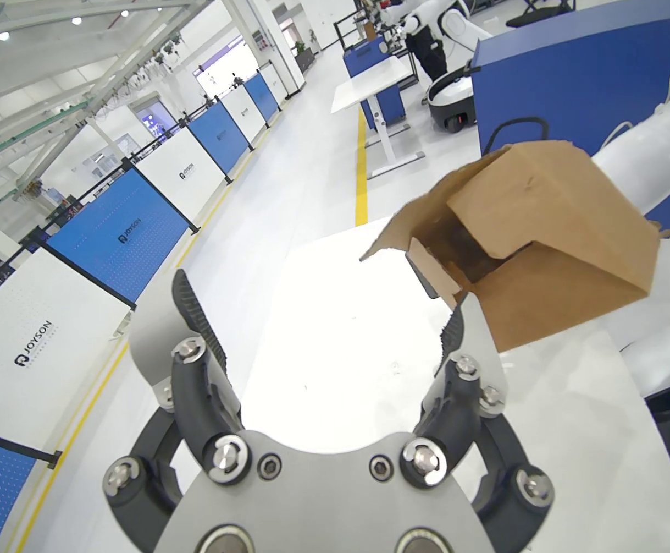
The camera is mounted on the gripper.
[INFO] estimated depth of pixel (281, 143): 450.1 cm
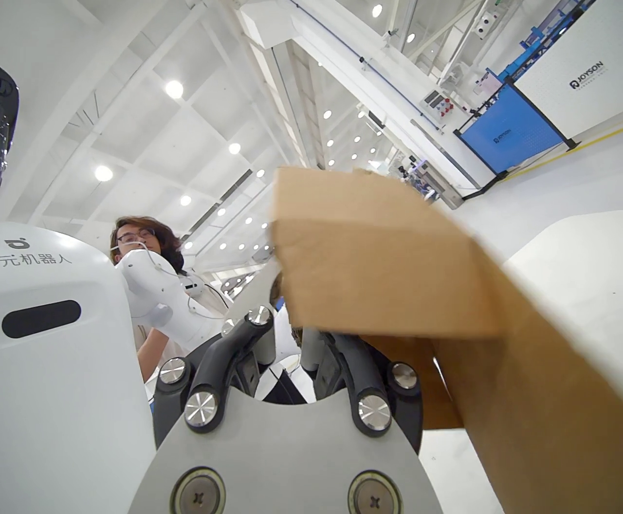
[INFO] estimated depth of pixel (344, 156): 542.2 cm
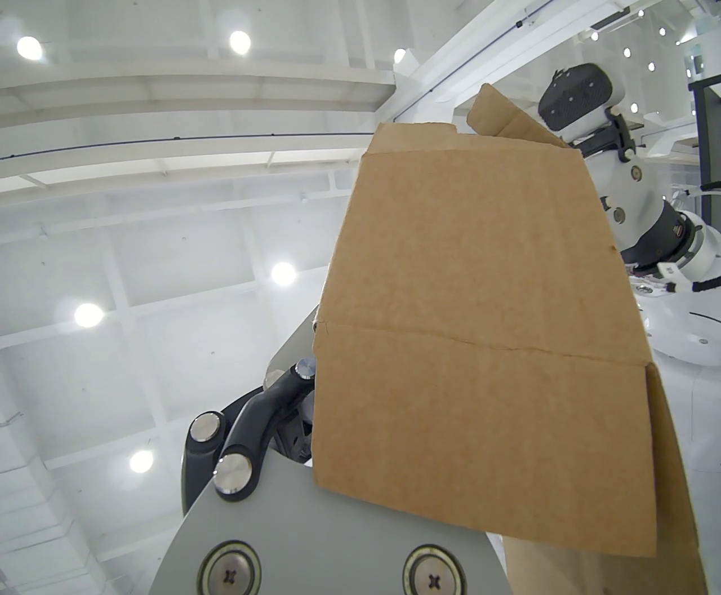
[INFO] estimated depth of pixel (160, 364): 557.6 cm
